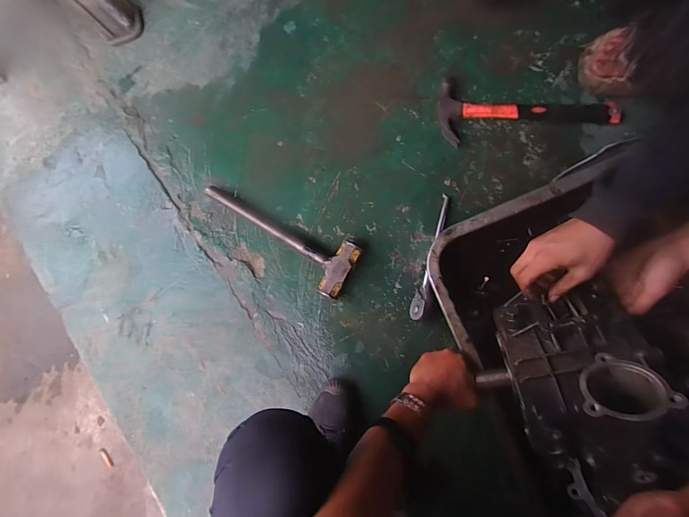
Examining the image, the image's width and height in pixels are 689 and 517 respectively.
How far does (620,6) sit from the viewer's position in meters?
0.60

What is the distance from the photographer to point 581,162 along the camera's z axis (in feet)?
1.99

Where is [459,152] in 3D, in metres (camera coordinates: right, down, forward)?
(0.224, -0.207, 0.691)

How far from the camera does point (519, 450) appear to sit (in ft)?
1.78

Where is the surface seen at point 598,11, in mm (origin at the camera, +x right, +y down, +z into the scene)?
(449, -437, 627)

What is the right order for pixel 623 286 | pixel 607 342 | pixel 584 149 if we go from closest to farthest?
pixel 607 342 → pixel 623 286 → pixel 584 149

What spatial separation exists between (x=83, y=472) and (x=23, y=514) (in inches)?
8.17

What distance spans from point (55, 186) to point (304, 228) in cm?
59.7

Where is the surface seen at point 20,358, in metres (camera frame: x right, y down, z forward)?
(-0.838, 0.258, 0.917)

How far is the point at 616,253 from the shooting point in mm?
544

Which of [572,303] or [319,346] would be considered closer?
[572,303]

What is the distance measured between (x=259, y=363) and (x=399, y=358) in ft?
0.94

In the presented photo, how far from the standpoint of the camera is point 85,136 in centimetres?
81.9

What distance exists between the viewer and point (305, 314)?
0.72m

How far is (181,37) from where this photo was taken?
2.645 feet

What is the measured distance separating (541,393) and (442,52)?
2.141 feet

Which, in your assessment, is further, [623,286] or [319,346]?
[319,346]

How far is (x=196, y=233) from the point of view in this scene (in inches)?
30.28

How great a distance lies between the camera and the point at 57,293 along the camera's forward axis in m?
0.79

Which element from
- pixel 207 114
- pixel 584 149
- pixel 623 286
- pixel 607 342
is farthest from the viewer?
pixel 207 114

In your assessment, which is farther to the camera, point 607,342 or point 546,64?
point 546,64

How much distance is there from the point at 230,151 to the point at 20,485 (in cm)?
100.0

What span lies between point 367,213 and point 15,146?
33.60 inches
